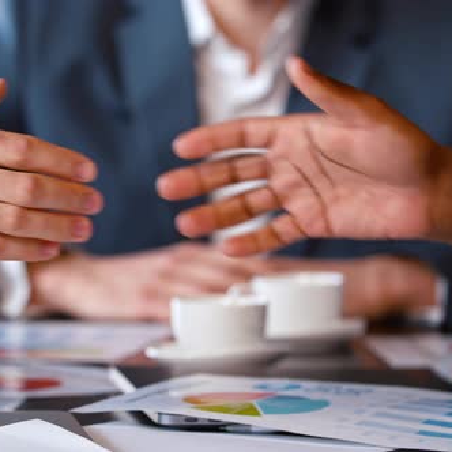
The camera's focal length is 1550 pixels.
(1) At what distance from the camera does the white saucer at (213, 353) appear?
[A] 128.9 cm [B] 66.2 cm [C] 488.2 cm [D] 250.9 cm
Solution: [A]
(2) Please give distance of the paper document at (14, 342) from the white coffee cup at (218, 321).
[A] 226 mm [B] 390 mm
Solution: [A]
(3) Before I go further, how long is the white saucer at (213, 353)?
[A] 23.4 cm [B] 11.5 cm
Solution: [B]
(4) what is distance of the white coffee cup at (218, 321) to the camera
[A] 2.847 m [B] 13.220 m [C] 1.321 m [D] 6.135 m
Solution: [C]
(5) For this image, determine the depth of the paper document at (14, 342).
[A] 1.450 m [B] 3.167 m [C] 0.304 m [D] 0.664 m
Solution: [A]
